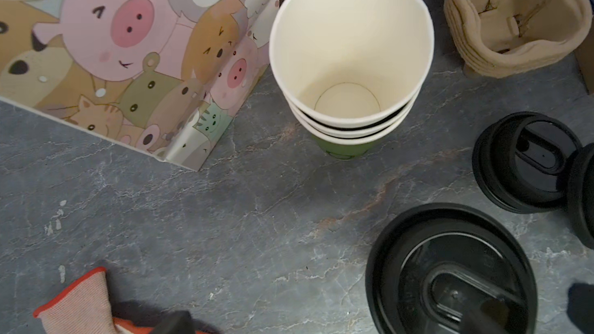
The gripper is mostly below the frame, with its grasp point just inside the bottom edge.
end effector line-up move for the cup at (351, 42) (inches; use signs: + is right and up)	(+1, +3)
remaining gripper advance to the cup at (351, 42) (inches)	6
